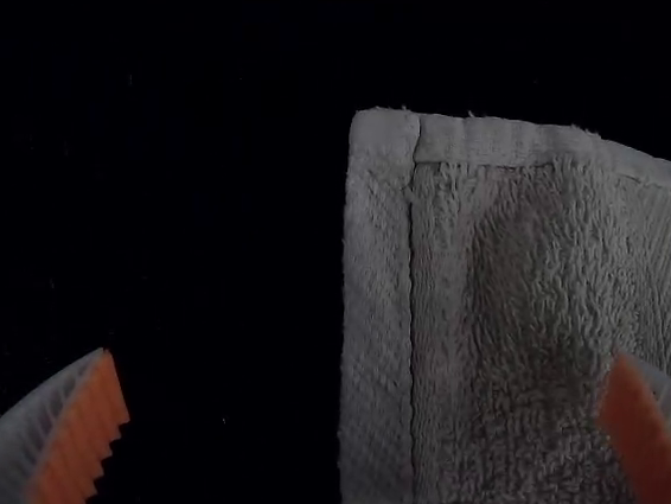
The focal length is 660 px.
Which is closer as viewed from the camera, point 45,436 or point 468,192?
point 45,436

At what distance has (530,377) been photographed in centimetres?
11.8

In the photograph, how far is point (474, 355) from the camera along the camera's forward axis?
0.12m

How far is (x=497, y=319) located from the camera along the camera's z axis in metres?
0.12

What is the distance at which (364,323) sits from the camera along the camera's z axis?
0.12m

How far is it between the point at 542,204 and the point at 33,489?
0.11 m

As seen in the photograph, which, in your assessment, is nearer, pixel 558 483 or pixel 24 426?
pixel 24 426

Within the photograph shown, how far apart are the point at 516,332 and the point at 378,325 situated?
0.03m

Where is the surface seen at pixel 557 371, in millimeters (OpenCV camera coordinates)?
(42, 23, 117)

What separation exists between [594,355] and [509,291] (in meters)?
0.02

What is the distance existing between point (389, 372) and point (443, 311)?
0.60 inches

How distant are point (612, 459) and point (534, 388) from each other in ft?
0.08

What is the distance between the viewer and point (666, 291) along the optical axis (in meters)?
0.12

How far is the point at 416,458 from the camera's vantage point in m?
0.12

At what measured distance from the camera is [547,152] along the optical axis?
0.13 m

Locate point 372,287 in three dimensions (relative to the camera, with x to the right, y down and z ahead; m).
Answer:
(0.007, 0.007, 0.121)

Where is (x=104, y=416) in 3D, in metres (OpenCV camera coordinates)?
(-0.043, 0.030, 0.110)

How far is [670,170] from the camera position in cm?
13.4

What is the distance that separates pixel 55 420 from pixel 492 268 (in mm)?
85

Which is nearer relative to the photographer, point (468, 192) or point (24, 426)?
point (24, 426)

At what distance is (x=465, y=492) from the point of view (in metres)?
0.12
